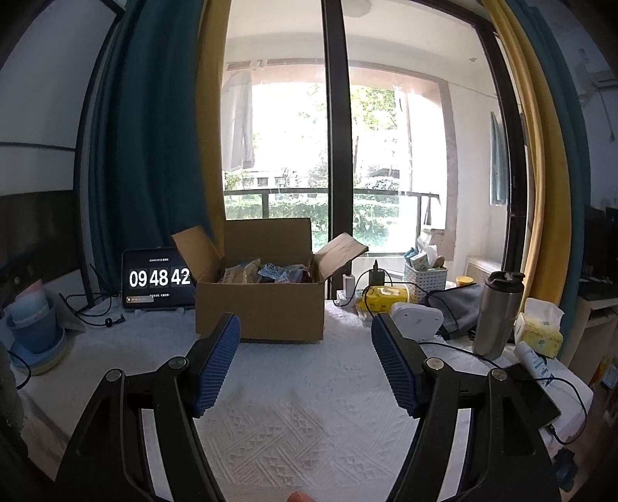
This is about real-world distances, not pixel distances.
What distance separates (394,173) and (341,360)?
2095mm

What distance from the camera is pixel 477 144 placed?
1789 mm

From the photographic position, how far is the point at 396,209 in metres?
2.194

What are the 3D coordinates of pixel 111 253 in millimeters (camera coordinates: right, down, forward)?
(-646, 1, 603)

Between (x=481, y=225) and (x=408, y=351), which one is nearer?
(x=408, y=351)

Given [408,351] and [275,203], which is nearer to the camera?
[408,351]

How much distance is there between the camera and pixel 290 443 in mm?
234

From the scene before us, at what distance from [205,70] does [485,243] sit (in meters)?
2.723

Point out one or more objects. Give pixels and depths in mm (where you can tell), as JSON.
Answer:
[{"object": "tablet", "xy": [157, 280], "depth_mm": 576}, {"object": "yellow tissue pack", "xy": [539, 328]}, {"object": "big window", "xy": [386, 147]}, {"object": "steel tumbler", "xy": [498, 313], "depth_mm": 309}, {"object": "snack packets", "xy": [267, 272], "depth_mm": 578}, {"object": "cardboard box", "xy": [259, 309], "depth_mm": 455}]

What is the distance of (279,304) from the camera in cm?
46.0

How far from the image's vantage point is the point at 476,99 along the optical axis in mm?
1650

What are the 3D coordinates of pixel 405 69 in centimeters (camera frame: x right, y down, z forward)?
(100.3, -182.8, 169.8)

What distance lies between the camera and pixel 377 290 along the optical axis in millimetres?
574

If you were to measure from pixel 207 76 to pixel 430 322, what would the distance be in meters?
0.804

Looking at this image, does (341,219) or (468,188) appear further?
(468,188)

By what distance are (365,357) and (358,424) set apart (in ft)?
0.546

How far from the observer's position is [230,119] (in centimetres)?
131.4

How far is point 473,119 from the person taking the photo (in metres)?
1.729
